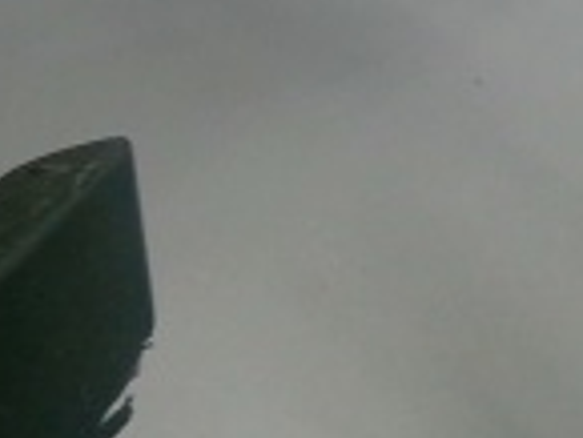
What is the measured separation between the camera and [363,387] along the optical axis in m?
0.183

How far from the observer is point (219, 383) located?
192 millimetres

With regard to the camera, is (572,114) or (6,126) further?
(6,126)

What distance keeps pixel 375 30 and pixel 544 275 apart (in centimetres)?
9.5

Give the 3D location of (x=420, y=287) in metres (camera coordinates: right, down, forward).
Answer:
(0.029, 0.015, 0.193)

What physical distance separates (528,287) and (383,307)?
3.2 cm

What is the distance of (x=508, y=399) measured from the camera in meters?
0.172

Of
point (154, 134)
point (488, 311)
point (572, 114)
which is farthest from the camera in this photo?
point (154, 134)

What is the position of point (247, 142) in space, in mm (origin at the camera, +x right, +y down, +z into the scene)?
(-10, -20, 232)

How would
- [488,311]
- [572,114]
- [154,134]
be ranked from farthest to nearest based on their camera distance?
[154,134], [572,114], [488,311]

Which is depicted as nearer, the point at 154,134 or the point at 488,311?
the point at 488,311

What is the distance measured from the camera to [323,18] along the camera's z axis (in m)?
0.255

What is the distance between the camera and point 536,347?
0.177m

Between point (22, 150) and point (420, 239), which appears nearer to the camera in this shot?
point (420, 239)

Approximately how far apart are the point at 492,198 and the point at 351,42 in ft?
0.229

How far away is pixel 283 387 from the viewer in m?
0.188

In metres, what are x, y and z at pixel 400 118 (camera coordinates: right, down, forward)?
(0.029, -0.026, 0.224)

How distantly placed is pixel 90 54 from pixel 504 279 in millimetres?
146

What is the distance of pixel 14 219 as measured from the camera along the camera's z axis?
0.085 metres

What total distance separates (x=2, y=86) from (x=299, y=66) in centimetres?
8.9

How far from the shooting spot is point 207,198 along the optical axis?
0.736ft

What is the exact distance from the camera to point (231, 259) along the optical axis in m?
0.211
